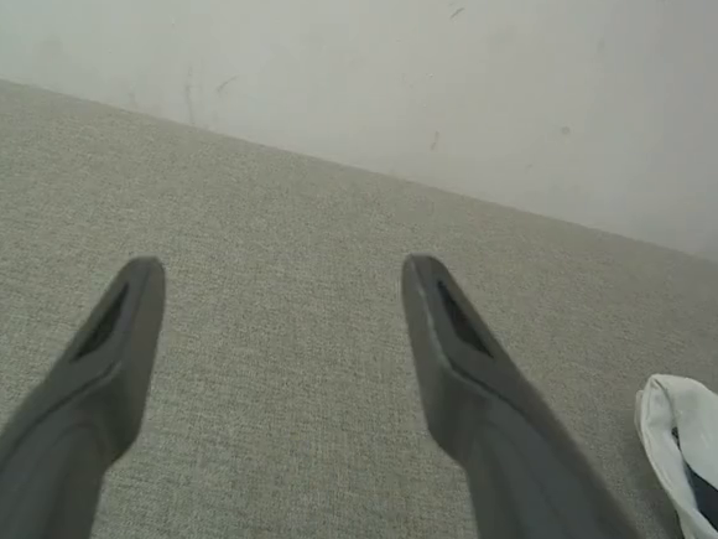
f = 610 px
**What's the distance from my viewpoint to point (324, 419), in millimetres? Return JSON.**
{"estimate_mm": 262}

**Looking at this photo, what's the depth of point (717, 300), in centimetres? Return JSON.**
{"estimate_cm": 46.3}

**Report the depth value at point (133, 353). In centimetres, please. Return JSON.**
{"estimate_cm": 8.3}

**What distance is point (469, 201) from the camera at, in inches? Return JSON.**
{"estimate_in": 18.9}

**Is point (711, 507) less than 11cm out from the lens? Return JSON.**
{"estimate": false}

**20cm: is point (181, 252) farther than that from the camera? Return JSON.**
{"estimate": true}

